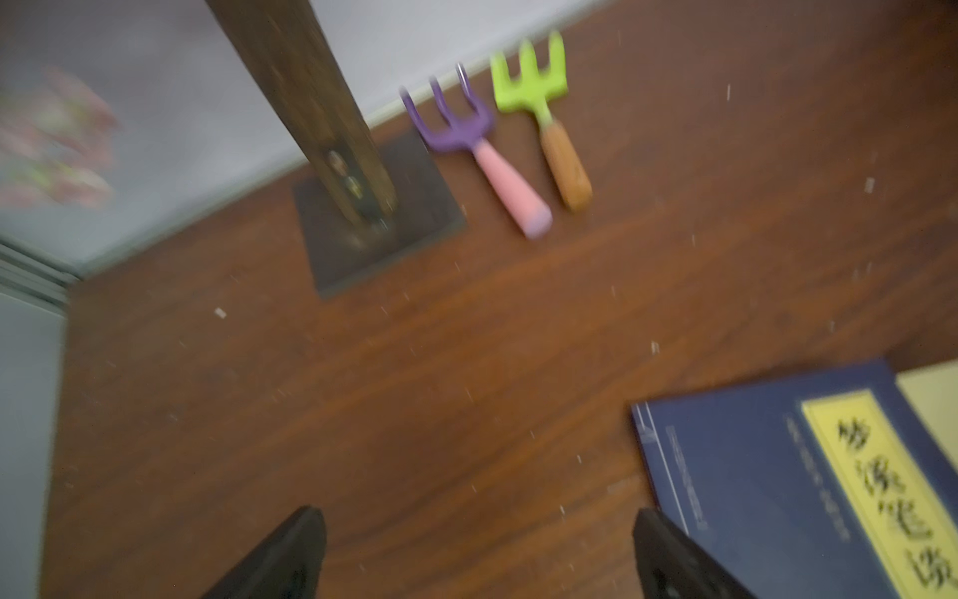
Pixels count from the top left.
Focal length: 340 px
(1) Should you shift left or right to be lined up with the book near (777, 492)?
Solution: Right
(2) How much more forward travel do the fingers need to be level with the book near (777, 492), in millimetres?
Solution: 61 millimetres
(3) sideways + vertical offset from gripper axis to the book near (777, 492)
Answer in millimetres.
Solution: Right 164 millimetres / down 76 millimetres
